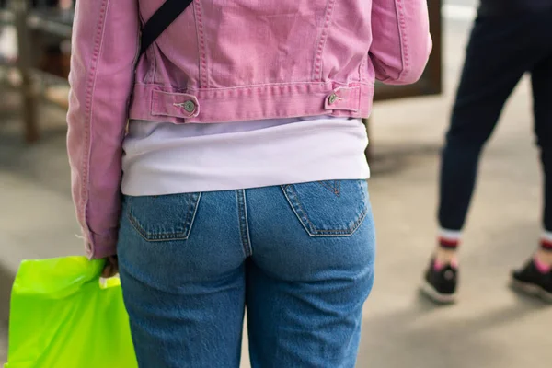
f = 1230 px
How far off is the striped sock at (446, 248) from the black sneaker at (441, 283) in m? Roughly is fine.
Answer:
about 0.1 m
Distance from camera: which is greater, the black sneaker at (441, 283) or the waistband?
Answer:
the black sneaker
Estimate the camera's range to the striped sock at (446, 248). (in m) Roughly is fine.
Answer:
about 3.3 m
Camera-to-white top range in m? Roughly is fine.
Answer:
about 1.8 m
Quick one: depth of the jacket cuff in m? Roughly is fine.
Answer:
about 2.0 m
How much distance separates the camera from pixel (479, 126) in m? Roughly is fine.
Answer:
about 3.2 m
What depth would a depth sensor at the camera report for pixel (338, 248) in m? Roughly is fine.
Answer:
about 1.8 m
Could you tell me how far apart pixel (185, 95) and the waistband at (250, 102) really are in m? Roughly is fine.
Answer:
about 0.1 m
